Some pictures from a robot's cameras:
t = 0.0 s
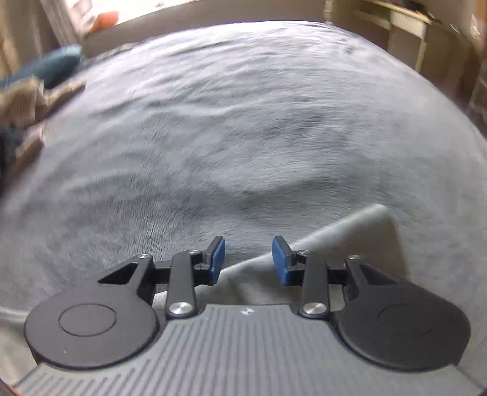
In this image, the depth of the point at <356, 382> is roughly 0.03 m.
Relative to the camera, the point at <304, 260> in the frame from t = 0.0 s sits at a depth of 0.10 m.
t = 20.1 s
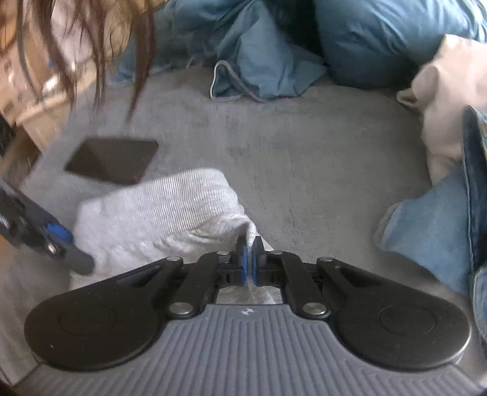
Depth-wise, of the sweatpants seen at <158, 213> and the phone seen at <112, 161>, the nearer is the sweatpants.
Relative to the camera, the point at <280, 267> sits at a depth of 0.10 m.
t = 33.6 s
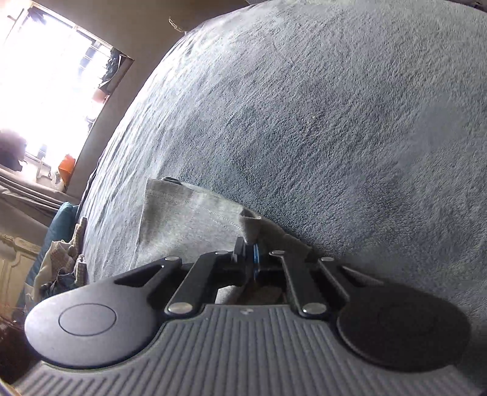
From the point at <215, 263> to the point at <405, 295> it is 0.07 m.
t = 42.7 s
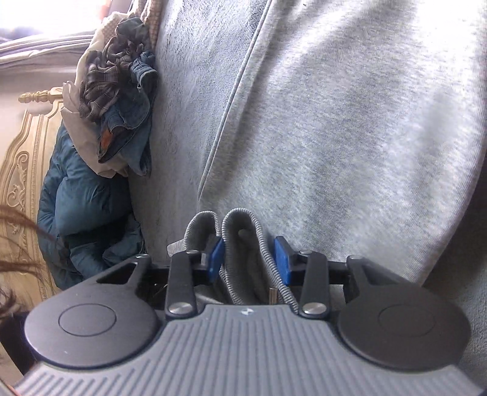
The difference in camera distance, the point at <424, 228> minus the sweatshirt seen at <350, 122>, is -0.03 m.
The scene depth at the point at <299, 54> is 0.14 m.
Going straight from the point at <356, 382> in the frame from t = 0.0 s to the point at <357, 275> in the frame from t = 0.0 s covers 0.05 m.
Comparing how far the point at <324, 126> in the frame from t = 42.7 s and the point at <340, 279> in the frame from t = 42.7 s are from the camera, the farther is the point at <324, 126> in the frame from t = 42.7 s.
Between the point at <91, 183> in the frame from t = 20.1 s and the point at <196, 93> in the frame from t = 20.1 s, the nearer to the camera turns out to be the point at <91, 183> in the frame from t = 20.1 s.
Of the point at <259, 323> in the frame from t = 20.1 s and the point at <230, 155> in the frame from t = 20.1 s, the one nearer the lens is the point at <259, 323> in the frame from t = 20.1 s.
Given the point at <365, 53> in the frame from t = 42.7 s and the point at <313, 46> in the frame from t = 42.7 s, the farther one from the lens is the point at <313, 46> in the frame from t = 42.7 s.
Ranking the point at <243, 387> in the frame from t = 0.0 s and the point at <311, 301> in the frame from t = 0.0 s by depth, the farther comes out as the point at <311, 301> in the frame from t = 0.0 s.
